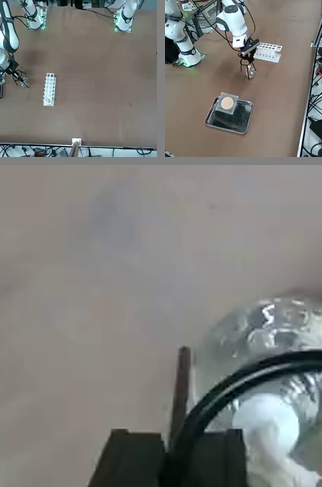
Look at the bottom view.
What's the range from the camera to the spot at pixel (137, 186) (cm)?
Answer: Somewhere near 29.5cm.
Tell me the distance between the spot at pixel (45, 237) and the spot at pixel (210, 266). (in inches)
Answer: About 3.6in apart.
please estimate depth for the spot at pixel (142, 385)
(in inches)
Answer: The camera is 12.2in from the spot at pixel (142, 385).
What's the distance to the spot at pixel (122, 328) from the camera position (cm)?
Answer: About 30.9cm from the camera.
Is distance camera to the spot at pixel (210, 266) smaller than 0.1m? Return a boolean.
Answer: False
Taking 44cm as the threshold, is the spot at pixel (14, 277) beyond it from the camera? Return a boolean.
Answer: False
